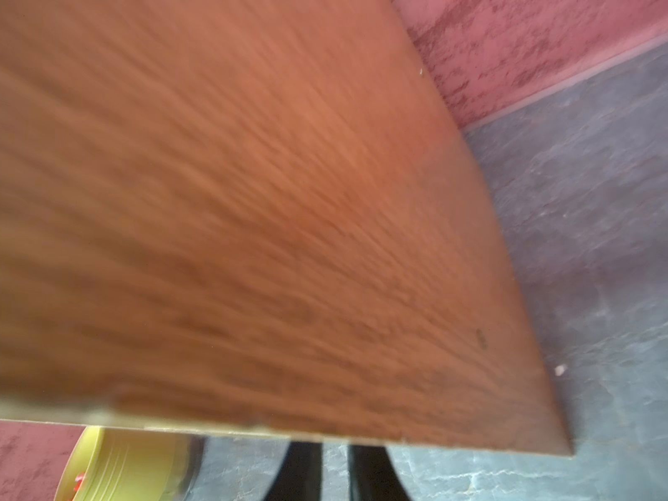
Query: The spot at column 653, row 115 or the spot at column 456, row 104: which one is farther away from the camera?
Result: spot at column 456, row 104
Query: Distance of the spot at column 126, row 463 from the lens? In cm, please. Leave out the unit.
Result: 39.6
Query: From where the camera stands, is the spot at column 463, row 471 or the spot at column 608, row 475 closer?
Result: spot at column 608, row 475
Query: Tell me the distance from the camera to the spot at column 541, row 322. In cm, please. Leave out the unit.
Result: 24.0
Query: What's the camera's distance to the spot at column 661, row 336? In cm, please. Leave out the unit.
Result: 19.3
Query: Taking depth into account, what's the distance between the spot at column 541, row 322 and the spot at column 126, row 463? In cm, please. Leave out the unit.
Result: 54.0
